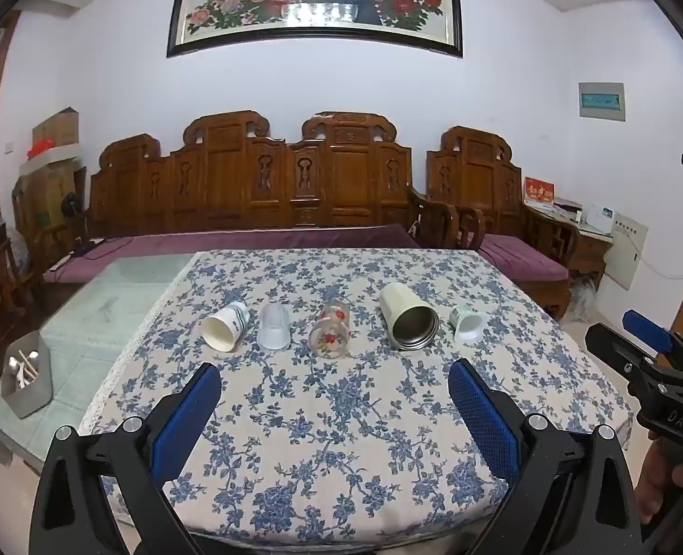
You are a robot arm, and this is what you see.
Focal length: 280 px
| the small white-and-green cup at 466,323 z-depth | 0.507 m |
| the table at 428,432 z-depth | 0.334 m |
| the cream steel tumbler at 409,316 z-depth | 0.506 m |
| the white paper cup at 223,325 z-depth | 0.448 m |
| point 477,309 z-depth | 0.620 m |
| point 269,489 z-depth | 0.251 m |
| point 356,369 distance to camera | 0.447 m |
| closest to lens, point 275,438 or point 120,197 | point 275,438 |
